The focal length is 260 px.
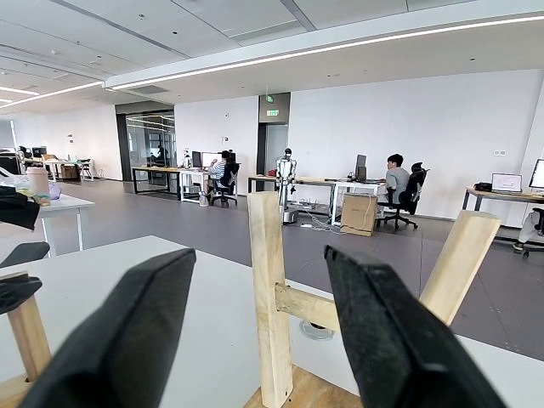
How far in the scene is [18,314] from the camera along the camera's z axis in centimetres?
24.5

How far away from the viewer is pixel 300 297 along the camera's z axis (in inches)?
8.34

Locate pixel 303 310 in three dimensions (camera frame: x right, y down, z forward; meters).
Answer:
(0.030, 0.069, 0.212)

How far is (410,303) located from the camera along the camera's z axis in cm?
6.2

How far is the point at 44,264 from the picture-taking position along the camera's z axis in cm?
59.1

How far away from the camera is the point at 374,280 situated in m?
0.067

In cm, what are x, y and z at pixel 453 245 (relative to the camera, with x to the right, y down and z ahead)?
(12.5, 1.2, 17.4)

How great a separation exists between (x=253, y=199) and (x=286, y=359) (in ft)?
0.500

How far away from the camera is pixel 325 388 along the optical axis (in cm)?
26.4

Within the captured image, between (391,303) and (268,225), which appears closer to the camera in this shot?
(391,303)

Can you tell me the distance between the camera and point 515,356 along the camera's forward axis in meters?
0.352

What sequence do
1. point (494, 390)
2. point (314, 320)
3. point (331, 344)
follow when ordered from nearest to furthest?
point (494, 390), point (314, 320), point (331, 344)

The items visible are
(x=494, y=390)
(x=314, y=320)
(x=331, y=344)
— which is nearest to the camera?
(x=494, y=390)

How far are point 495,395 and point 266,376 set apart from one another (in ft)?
0.721

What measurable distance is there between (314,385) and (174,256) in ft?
0.826

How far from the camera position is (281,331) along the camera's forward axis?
234 millimetres

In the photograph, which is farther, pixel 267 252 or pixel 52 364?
pixel 267 252

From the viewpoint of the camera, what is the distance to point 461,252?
0.169 m

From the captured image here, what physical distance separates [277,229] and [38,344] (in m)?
0.269

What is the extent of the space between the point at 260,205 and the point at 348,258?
134 mm

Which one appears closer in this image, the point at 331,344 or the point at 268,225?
the point at 268,225

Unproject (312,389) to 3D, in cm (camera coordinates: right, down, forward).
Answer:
(4.6, 16.4, 26.2)
